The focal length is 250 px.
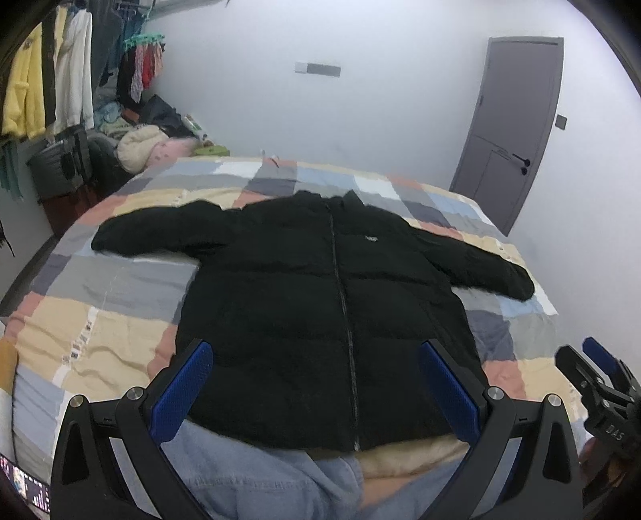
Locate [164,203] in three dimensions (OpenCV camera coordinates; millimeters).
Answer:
(-513, -223, 708)

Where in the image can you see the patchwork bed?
(99, 327)

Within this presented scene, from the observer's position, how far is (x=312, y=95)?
160.0 centimetres

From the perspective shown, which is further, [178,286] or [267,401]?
[178,286]

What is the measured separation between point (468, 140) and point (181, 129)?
2.489m

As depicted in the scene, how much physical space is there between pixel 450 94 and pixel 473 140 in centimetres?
45.8

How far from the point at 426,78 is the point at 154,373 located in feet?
7.747

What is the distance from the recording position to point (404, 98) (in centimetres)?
156.4

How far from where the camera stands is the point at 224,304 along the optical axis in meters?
0.414

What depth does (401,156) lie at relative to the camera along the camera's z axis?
1919 mm

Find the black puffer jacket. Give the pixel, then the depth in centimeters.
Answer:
(320,304), 43.1 centimeters

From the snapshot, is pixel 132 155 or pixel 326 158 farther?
pixel 326 158

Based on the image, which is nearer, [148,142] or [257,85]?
[148,142]

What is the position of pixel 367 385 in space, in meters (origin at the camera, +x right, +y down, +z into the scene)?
(0.074, 0.164, 0.315)

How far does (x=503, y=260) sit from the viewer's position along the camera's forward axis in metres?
0.607

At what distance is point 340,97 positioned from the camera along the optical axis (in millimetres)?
1605

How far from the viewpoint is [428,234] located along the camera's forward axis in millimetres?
671

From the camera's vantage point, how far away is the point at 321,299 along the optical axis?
44.5cm

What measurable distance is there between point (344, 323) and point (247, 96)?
6.487ft
